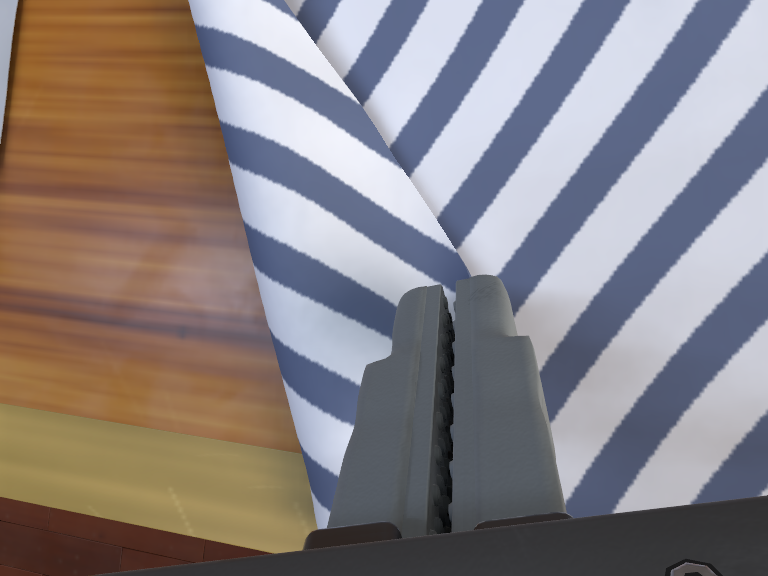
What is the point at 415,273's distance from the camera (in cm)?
17.3

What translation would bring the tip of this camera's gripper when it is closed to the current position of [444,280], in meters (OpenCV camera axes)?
(-0.001, -0.009, 0.020)

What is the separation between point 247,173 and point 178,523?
0.351ft

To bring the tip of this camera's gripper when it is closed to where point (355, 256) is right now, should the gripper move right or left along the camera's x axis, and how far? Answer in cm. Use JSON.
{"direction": "left", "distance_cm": 2.5}

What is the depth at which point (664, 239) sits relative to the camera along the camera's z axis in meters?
0.168

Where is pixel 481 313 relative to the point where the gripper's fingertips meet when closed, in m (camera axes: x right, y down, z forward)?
(0.002, -0.002, -0.023)

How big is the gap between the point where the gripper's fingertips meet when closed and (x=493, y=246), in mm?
34

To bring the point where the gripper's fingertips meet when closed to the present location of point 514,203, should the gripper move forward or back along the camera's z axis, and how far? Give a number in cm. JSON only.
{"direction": "forward", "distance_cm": 2.6}

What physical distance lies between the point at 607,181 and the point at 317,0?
0.100m

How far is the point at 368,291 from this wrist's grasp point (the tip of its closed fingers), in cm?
2.7

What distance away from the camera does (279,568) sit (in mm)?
67

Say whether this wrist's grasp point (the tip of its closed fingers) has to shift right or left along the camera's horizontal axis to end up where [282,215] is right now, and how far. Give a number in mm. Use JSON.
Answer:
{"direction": "left", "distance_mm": 44}

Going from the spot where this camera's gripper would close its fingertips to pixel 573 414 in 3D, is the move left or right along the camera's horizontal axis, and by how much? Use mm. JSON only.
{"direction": "right", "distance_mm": 32}

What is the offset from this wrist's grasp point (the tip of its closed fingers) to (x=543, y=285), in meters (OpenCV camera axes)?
(0.025, -0.008, 0.023)

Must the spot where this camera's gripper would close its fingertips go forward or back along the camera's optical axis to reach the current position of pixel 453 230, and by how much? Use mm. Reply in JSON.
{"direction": "forward", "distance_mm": 29}

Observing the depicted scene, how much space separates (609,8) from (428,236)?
0.255ft

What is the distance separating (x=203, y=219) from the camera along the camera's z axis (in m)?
0.199

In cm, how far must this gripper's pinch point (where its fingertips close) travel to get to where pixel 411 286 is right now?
2.3

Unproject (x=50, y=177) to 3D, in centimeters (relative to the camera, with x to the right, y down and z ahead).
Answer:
(-10.9, -3.6, 21.2)

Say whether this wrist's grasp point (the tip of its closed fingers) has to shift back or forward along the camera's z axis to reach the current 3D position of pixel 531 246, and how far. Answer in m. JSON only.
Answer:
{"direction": "forward", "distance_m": 0.024}
